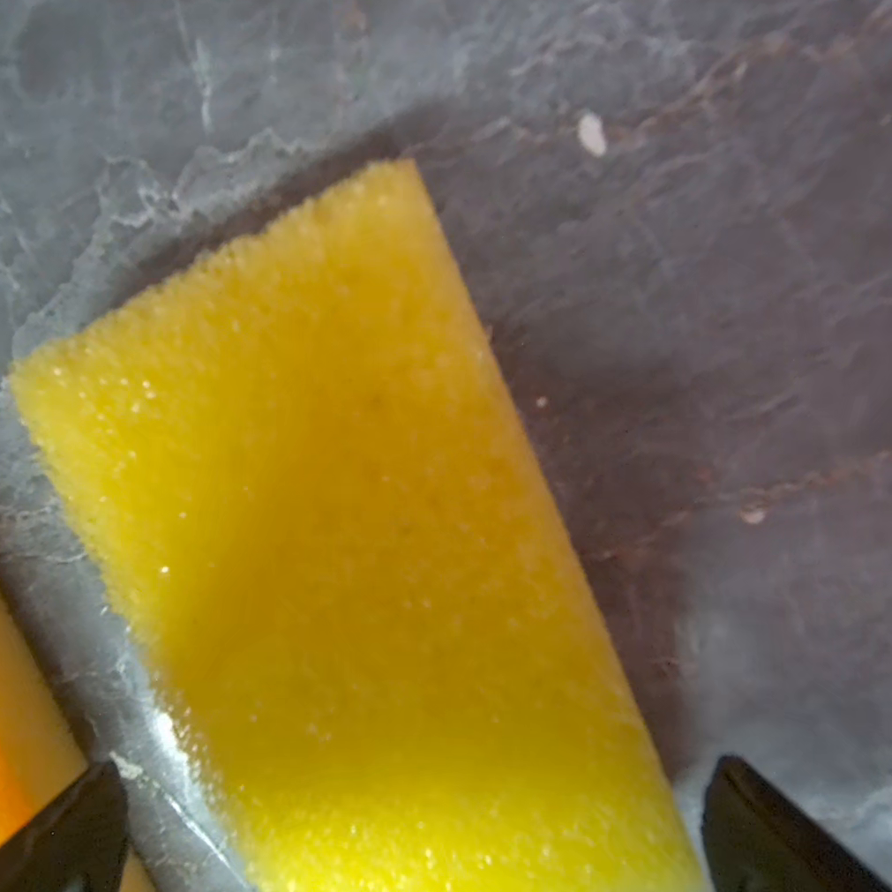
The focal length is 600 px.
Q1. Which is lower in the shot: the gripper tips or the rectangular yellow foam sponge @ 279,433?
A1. The gripper tips are lower in the shot.

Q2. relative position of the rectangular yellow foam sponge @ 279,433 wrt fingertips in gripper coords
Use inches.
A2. You'd move 0.7 inches left, 2.0 inches up and 0.7 inches forward.

